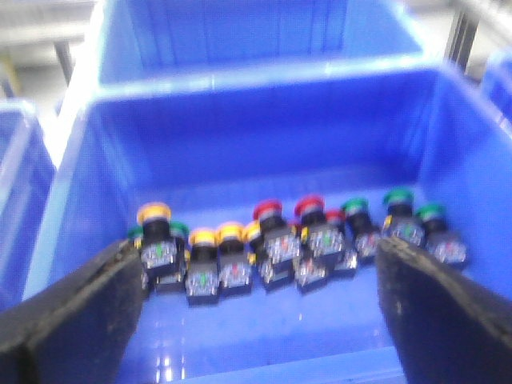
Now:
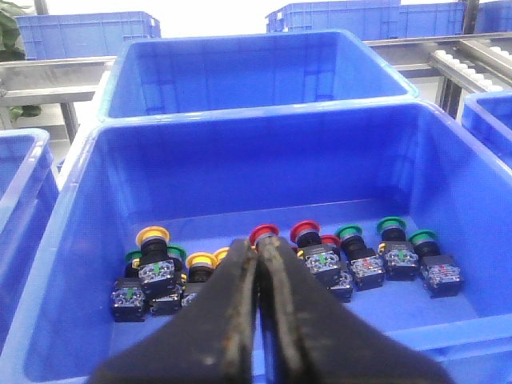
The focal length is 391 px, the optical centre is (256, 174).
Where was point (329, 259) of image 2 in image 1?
[333, 241]
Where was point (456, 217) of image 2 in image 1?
[467, 195]
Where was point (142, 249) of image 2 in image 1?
[143, 229]
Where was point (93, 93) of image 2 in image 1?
[83, 35]
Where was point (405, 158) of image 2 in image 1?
[417, 126]
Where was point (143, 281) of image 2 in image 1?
[146, 265]
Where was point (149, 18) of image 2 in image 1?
out of view
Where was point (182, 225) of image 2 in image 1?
[184, 197]
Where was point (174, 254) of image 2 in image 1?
[176, 232]
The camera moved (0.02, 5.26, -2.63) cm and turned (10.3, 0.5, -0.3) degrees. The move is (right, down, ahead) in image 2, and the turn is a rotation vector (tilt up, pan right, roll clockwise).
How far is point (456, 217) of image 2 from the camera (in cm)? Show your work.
In image 1: (467, 195)
Lens distortion: small
Without the rotation = (467, 195) rotated by (-10.3, -0.5, 0.3) degrees = (468, 268)
Parallax in y = 268 - 217 = 51 px
Pixels from centre = 268 - 174 = 94 px
Depth = (focal length · move down - pixels from centre · move ahead) / parallax = (391 · 5.26 - 94 · (-2.63)) / 51 = (2056.66 - (-247.22)) / 51 = 2303.88 / 51 = 45.2 cm
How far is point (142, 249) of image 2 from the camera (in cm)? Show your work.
In image 1: (143, 229)
Lens distortion: small
Without the rotation = (143, 229) rotated by (-10.3, -0.5, 0.3) degrees = (134, 303)
Parallax in y = 303 - 249 = 54 px
Pixels from centre = 303 - 174 = 129 px
Depth = (focal length · move down - pixels from centre · move ahead) / parallax = (391 · 5.26 - 129 · (-2.63)) / 54 = (2056.66 - (-339.27)) / 54 = 2395.93 / 54 = 44.4 cm
